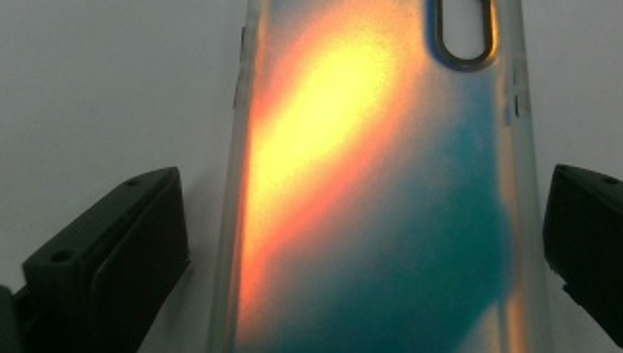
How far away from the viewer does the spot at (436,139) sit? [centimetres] Roughly 11.2 centimetres.
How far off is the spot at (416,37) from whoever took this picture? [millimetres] I'd say 119 millimetres.
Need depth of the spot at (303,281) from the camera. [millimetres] 102 millimetres or so.
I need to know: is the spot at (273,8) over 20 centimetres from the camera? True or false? False.
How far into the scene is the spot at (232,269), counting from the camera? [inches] Maybe 4.0 inches.
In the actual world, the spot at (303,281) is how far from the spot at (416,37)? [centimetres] My estimate is 7.5 centimetres.
